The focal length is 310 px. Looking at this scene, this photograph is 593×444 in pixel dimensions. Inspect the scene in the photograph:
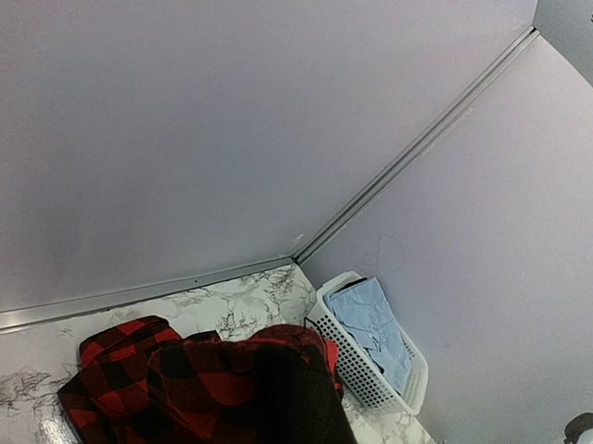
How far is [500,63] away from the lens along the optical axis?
0.62m

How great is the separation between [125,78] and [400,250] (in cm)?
73.4

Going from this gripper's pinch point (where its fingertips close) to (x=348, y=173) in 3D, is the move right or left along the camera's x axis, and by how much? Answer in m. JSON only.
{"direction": "right", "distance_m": 0.098}

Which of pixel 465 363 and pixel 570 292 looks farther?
pixel 465 363

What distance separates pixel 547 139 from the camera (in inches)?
23.13

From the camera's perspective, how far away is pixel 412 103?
1.813 feet

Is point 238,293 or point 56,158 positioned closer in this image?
point 56,158

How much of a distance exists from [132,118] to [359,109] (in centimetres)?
34.2

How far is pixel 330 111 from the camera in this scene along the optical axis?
0.41 metres

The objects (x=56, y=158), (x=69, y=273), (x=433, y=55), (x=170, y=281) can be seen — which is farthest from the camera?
(x=170, y=281)

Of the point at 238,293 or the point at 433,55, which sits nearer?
the point at 433,55

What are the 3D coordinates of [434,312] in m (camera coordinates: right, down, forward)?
(0.343, 0.219, 0.747)

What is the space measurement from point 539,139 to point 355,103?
21.04 inches

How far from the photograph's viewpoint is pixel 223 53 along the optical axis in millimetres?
235

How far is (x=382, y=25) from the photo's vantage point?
12.38 inches

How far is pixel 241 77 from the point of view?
0.27 metres

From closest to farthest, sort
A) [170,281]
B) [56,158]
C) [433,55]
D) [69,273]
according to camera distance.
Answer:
[56,158] < [69,273] < [433,55] < [170,281]

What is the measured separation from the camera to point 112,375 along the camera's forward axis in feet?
1.01

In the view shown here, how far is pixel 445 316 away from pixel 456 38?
64.6cm

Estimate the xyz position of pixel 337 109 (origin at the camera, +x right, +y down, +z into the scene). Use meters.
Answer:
(0.050, -0.168, 0.421)

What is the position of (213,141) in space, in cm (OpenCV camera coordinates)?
(-9.6, -9.4, 32.3)

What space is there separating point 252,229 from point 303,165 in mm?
163

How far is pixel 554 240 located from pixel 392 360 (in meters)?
0.50

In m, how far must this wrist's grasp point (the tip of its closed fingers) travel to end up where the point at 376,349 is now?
0.67

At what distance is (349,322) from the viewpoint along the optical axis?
0.69 metres

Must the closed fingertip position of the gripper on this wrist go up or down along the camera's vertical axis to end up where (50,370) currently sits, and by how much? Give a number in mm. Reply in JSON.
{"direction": "down", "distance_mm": 118}

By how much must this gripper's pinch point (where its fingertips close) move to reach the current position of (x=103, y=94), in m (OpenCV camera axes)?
(-0.154, -0.155, 0.099)
